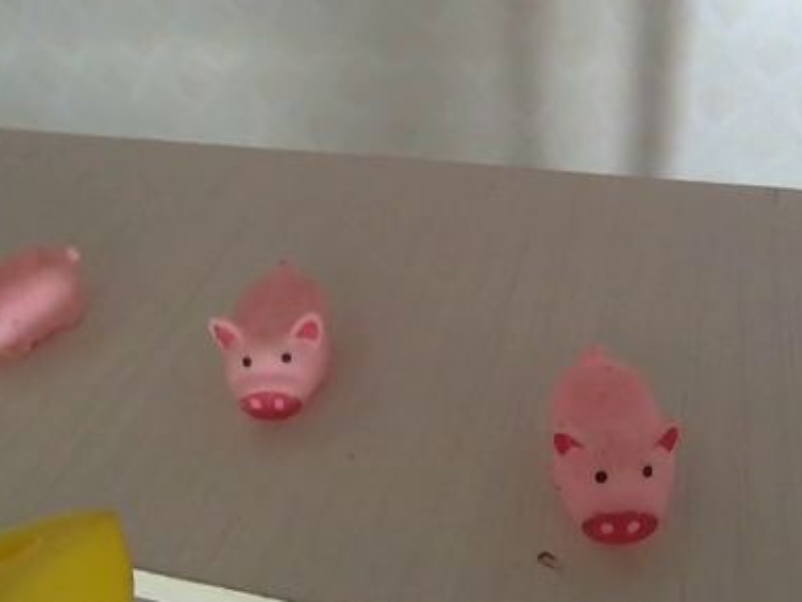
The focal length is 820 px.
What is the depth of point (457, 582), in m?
0.198
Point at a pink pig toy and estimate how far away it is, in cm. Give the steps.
Position in the image: (617, 442)
Edges: (615, 361), (615, 542)
Apparent size = 542 − 361 = 181 px
Actual size ≈ 4.6 cm
Distance = focal length × actual size ÷ apparent size = 820 × 4.6 ÷ 181 = 20.8 cm
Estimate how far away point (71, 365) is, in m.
0.266
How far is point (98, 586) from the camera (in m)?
0.087
